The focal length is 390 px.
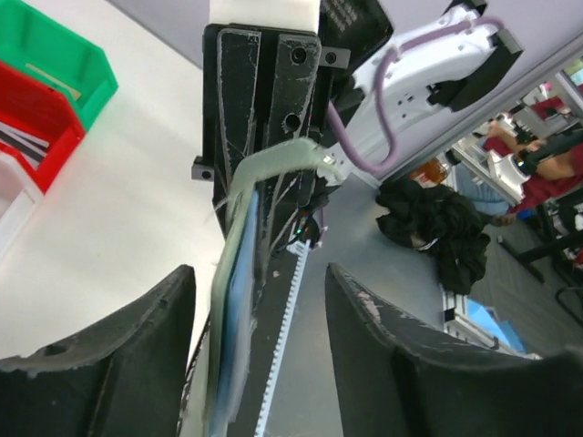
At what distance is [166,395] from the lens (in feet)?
0.301

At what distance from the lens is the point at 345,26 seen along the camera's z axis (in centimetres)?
26.2

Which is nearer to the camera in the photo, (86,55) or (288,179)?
(288,179)

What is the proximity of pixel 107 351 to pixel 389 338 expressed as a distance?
5.3 centimetres

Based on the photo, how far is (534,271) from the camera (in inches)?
141.33

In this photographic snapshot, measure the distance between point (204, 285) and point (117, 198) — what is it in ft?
0.588

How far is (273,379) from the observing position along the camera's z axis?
56.7 cm

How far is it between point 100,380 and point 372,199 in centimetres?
92.9

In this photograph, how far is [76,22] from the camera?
2.191ft

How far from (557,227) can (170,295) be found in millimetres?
4783

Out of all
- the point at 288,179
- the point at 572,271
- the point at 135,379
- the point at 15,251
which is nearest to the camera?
the point at 135,379

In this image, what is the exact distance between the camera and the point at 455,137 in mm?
889

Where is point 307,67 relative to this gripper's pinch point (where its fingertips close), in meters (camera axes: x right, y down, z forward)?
(0.020, -0.093, 0.046)

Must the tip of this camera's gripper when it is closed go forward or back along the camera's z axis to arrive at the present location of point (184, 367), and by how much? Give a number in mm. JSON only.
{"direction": "back", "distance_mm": 34}

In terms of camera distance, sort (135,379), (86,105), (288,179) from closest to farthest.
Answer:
1. (135,379)
2. (288,179)
3. (86,105)

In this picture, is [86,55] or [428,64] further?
[86,55]

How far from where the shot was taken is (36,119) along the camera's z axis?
1.683 feet

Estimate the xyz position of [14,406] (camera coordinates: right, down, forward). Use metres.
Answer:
(-0.030, 0.021, 0.041)

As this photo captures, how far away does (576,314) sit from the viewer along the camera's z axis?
367.9 centimetres

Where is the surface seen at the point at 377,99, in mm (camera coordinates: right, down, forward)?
(83, -116, 391)

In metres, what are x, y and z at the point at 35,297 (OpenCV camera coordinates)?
(-0.297, 0.092, 0.434)

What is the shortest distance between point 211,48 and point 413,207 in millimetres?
790

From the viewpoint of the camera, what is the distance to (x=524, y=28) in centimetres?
72.9

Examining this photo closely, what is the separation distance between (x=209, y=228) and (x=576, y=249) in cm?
429.2

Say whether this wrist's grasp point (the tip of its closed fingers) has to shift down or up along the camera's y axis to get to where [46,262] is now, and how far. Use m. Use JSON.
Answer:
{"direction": "down", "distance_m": 0.035}

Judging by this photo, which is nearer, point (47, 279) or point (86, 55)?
point (47, 279)

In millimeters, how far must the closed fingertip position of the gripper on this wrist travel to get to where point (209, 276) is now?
459
